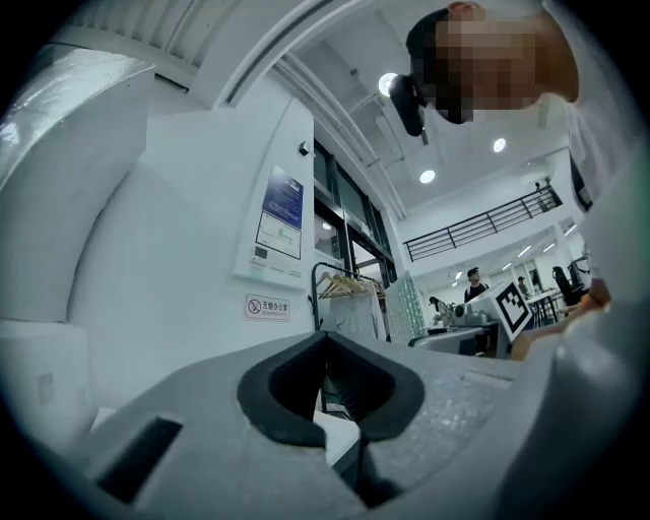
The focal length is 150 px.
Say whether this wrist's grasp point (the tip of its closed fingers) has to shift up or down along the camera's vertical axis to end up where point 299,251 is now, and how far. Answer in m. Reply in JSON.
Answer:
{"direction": "up", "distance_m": 0.087}

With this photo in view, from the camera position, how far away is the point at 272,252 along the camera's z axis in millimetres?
785

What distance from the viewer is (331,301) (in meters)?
1.312

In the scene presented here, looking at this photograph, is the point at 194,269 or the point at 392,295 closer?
the point at 392,295

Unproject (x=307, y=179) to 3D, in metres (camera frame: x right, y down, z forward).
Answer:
(-0.170, -0.724, 1.337)

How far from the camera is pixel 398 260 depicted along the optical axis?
4408 mm

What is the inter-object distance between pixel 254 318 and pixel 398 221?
6677mm

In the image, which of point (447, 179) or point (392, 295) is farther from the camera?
point (447, 179)

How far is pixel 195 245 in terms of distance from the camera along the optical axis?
0.526 m

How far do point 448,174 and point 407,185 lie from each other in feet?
5.140

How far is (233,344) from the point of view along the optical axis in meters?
0.519

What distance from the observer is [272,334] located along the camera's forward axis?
67.4 centimetres

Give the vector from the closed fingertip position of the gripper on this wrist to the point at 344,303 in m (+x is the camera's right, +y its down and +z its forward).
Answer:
(0.150, 0.326, 1.103)

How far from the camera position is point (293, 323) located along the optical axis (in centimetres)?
78.6

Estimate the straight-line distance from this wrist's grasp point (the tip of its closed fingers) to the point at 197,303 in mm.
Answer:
627

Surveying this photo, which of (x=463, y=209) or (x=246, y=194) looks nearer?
(x=246, y=194)

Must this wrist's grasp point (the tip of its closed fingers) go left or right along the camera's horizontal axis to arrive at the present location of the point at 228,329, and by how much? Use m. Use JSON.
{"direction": "left", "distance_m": 0.405}

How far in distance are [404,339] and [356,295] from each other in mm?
1024

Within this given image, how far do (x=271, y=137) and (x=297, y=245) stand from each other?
42.44 inches

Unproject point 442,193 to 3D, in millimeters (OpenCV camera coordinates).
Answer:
(4585, -2488, 4922)

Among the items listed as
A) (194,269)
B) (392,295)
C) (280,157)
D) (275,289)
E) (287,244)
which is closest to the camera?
(392,295)

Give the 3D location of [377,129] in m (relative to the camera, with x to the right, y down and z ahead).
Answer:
(1.368, -3.366, 3.251)

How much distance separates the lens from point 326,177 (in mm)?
2889

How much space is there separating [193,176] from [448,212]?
22.260 feet

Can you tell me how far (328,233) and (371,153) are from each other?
293.1cm

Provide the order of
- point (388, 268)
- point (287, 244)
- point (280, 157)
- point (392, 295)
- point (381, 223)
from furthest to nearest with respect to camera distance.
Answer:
1. point (381, 223)
2. point (388, 268)
3. point (280, 157)
4. point (287, 244)
5. point (392, 295)

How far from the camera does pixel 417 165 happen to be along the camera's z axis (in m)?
4.086
